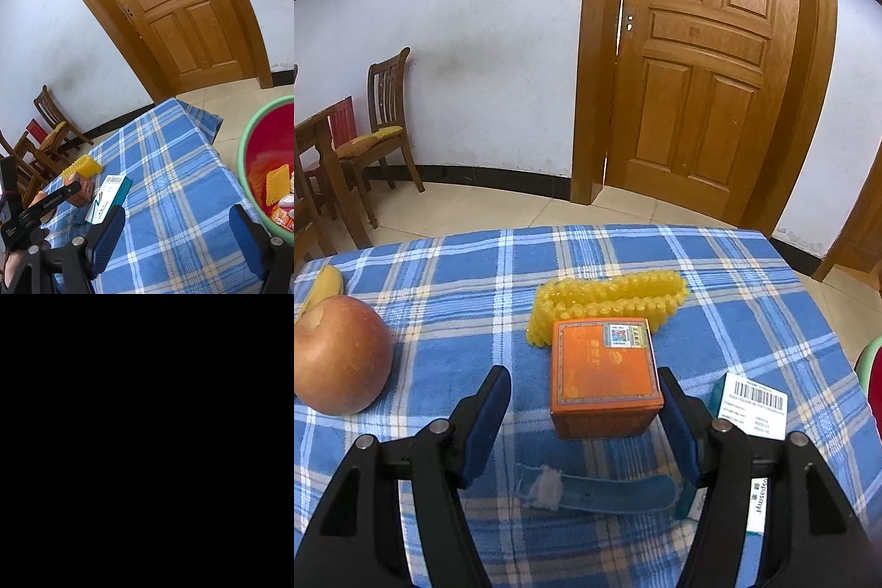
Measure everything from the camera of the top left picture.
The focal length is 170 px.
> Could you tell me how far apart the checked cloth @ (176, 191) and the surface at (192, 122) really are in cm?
13.6 centimetres
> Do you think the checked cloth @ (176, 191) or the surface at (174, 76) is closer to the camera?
The checked cloth @ (176, 191)
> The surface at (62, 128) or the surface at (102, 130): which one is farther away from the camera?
The surface at (102, 130)
